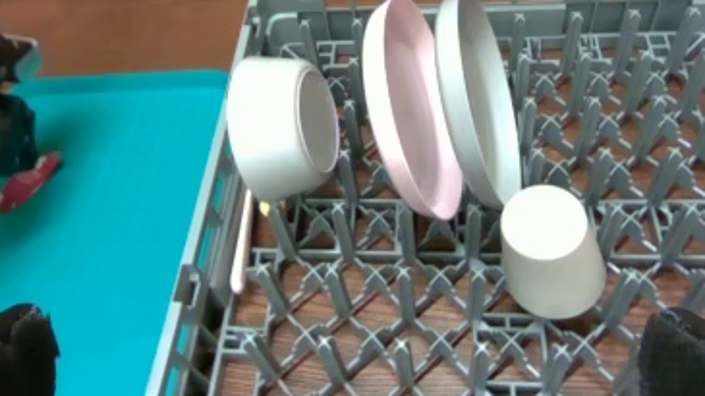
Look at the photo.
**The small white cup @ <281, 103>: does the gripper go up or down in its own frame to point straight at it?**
down

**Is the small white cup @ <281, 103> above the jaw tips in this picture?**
yes

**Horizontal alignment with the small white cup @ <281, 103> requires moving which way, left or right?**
left

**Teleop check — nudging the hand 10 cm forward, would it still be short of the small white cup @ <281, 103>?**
yes

